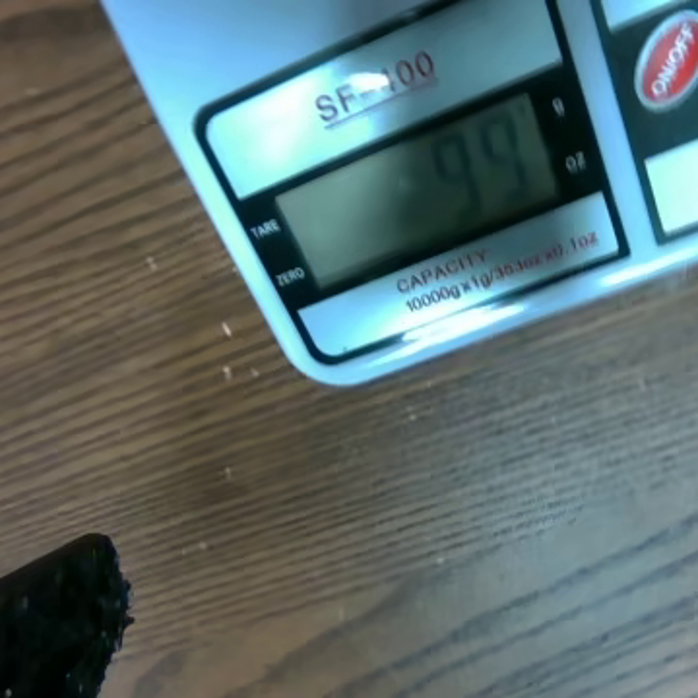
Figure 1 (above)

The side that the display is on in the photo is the right.
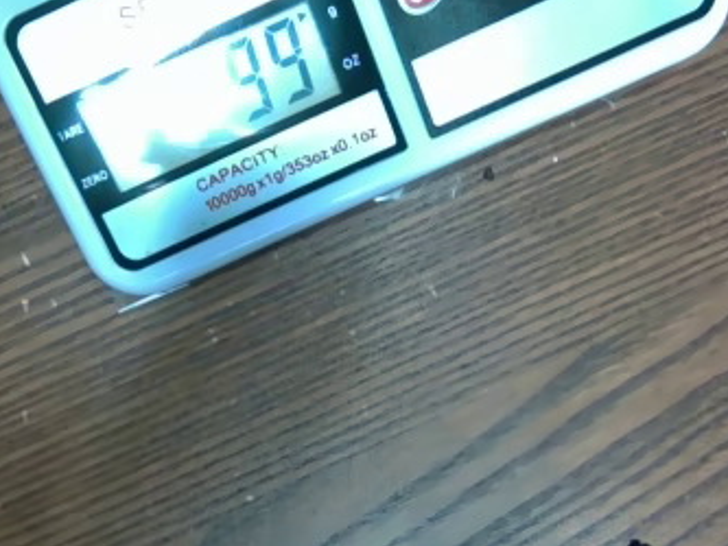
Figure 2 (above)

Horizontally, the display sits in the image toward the left.
